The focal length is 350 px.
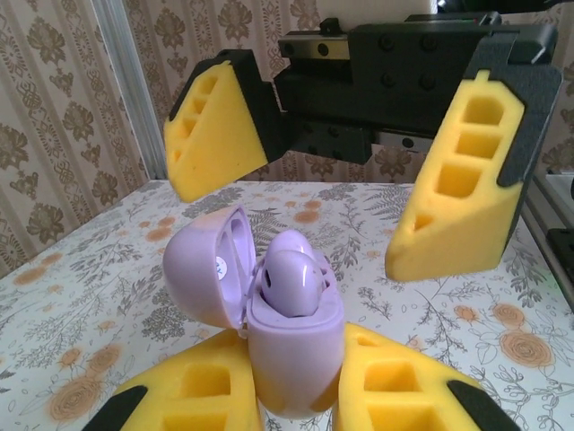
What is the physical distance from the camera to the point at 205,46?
26.49 inches

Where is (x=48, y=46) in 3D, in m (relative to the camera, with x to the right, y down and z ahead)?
(-0.412, -0.289, 0.590)

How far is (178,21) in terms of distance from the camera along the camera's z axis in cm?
66.7

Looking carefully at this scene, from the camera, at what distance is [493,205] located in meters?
0.090

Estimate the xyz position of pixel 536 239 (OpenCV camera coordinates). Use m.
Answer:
(0.312, 0.029, 0.438)

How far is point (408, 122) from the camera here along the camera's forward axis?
155 mm

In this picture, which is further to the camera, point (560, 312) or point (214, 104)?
point (560, 312)

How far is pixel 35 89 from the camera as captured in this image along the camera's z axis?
57.0 cm

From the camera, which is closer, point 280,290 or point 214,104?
point 280,290

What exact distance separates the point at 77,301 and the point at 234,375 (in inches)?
17.81

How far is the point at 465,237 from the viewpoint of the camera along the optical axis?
0.311ft

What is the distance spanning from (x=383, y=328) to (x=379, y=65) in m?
0.268

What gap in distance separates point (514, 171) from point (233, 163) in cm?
12.3

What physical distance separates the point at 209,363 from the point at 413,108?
129 mm

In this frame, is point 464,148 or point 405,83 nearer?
point 464,148

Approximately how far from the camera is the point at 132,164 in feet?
2.562

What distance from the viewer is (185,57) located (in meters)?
0.716

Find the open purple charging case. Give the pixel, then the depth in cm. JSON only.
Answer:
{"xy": [289, 355], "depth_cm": 6.4}
